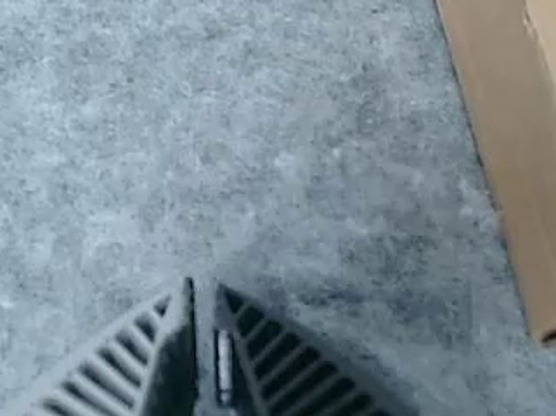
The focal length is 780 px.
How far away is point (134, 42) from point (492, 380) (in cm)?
11.5

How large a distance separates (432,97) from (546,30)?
0.128 ft

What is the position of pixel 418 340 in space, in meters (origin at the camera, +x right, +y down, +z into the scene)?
(0.030, 0.029, 0.168)

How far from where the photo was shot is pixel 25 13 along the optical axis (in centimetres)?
19.1

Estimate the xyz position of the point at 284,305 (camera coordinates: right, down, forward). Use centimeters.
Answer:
(0.1, 2.1, 16.7)

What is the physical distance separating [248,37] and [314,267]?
0.064 metres

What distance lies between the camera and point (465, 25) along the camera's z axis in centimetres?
18.8

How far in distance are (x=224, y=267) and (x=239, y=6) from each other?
0.072 meters

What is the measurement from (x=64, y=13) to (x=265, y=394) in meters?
0.122

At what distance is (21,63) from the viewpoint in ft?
0.607

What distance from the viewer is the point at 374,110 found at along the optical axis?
19.2 cm

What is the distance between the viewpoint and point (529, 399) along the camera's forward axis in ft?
0.543

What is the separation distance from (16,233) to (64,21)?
57mm

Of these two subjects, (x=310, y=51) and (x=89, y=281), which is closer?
(x=89, y=281)

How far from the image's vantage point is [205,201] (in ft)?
0.576

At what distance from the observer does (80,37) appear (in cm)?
19.1

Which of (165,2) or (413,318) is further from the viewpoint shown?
(165,2)

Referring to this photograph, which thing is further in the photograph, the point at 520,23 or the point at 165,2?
the point at 165,2

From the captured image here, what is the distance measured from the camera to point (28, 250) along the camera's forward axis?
16.5cm

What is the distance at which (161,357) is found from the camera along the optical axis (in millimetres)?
113

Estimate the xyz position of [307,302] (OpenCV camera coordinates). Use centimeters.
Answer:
(0.6, 2.0, 16.8)
